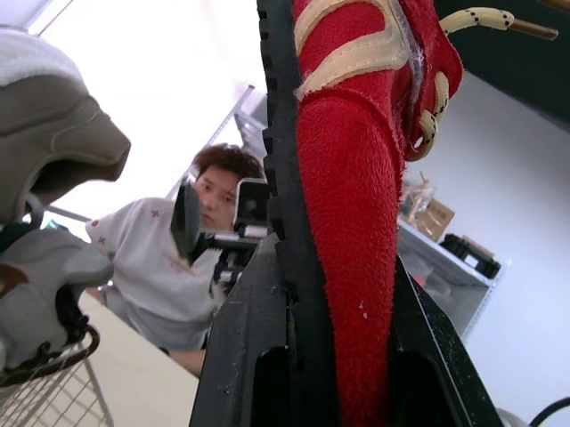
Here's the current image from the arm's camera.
what is the distance from camera to the surface at 26,358 minus the distance to the surface at 271,302
[m] Reply in plain English.
The surface at 26,358 is farther from the camera than the surface at 271,302 by 0.131 m.
Determine whether the surface at 321,209 or the surface at 268,70 is closer to the camera. Reply in plain English.
Between the surface at 321,209 and the surface at 268,70, the one that comes first in depth is the surface at 321,209.
depth of the surface at 183,205
[m] Reply in plain English.
The camera depth at the surface at 183,205 is 0.199 m.
So how far away from us is the surface at 355,159 in this picture? [m] Reply in plain English.
The depth of the surface at 355,159 is 0.064 m.
camera to the surface at 362,310 distance pls
[m] Reply in plain English.
The camera is separated from the surface at 362,310 by 0.057 m.
